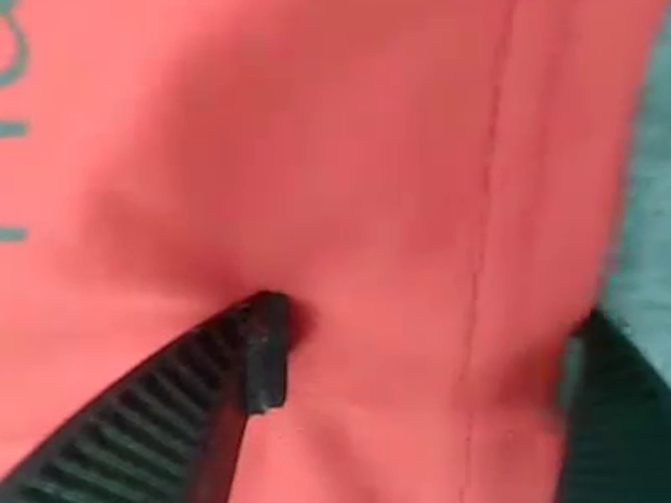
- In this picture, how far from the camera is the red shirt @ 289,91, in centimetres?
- 10 centimeters
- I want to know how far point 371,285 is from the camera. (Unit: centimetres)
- 12 centimeters
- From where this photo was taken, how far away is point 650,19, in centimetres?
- 9 centimeters
